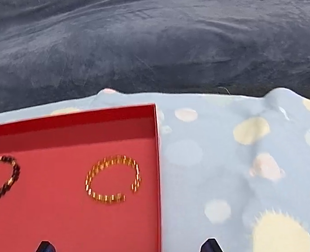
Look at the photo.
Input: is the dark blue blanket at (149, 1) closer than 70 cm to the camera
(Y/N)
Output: N
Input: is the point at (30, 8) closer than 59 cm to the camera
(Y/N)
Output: N
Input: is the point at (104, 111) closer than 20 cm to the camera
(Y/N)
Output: N
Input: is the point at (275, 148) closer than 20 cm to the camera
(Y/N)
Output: N
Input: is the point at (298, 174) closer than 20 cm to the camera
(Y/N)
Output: N
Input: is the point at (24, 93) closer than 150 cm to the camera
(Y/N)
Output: Y
